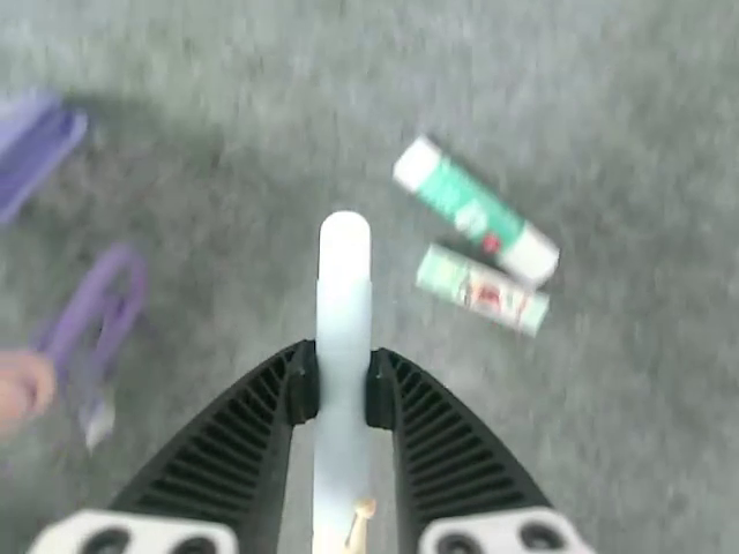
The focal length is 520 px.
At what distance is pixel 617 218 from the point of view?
243 millimetres

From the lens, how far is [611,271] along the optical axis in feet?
0.81

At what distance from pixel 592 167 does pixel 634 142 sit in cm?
2.2

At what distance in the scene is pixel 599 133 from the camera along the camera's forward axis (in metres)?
0.24

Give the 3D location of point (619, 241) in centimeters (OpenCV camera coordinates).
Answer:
(11.1, -1.7, 24.4)

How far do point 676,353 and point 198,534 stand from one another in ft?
0.80

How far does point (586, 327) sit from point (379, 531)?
13.9 cm

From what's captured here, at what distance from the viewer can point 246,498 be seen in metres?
0.08

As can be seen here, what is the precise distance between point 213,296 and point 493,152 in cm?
14.4

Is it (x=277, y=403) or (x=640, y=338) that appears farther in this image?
(x=640, y=338)

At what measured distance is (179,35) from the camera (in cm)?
22.7

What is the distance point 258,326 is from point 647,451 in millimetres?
197

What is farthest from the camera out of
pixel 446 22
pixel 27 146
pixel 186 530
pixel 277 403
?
pixel 446 22

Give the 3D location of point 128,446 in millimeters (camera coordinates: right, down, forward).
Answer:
(-118, 79, 244)

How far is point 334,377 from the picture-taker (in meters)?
0.12

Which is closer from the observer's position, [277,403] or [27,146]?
[277,403]

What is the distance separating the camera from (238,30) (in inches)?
8.99

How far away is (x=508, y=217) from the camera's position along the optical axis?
0.22m

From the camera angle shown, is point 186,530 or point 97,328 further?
point 97,328

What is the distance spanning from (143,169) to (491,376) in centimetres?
18.5

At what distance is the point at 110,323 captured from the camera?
0.24m

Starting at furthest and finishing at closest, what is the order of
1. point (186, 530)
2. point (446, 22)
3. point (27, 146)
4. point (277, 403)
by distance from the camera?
point (446, 22) > point (27, 146) > point (277, 403) > point (186, 530)

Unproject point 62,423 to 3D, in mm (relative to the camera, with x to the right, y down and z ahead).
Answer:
(-147, 67, 241)
